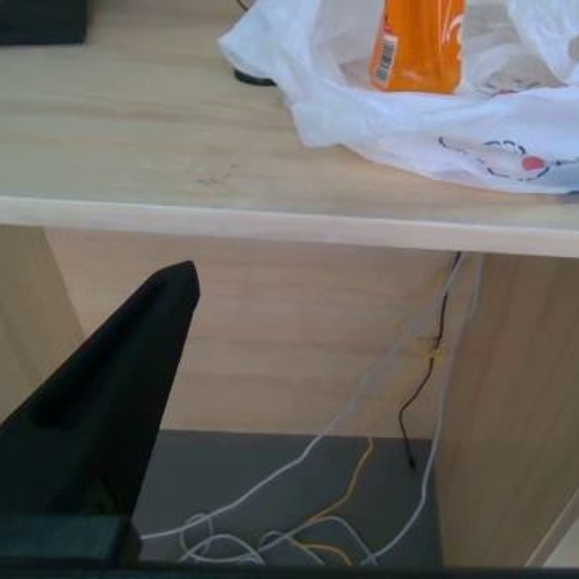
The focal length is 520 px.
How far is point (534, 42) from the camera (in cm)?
38.5
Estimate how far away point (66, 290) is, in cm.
91.2
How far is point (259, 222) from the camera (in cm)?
27.9
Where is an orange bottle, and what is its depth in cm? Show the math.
Position in the image: (417, 57)
Edges: (376, 44), (460, 47)
Span in pixels = √((460 − 376)² + (47 − 44)²) = 84 px
Physical span ≈ 5.7 cm
Distance from the camera = focal length × physical span ÷ span in pixels = 520 × 5.7 ÷ 84 = 35.3 cm
